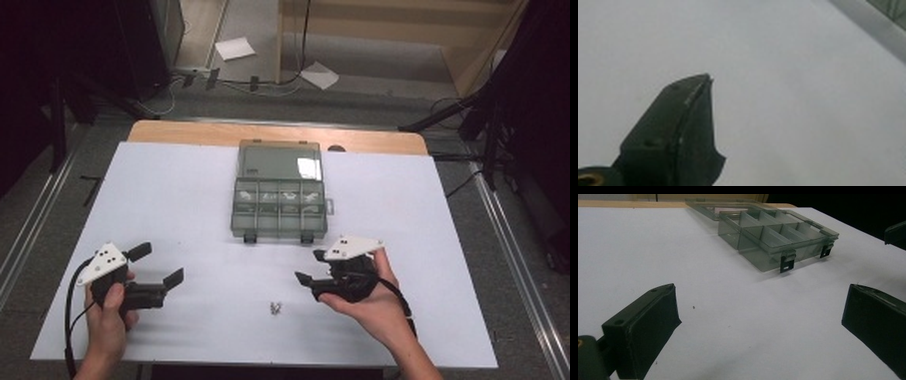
Q: Depth reading at the point at [588, 177]?
A. 0.054 meters B. 0.112 meters C. 0.078 meters D. 0.038 meters
A: C. 0.078 meters
Q: Which has more distance from the camera: the point at [839, 6] or the point at [772, 162]?
A. the point at [772, 162] B. the point at [839, 6]
A: B. the point at [839, 6]
Q: What distance is the point at [866, 177] from the camera at?
A. 0.480 meters B. 0.166 meters C. 0.283 meters
A: B. 0.166 meters
Q: From the camera, how far is the point at [751, 94]?
A. 0.196 meters B. 0.317 meters
A: A. 0.196 meters
Q: Determine the distance from the point at [751, 94] to the point at [839, 6].
A. 0.037 meters B. 0.069 meters
A: B. 0.069 meters
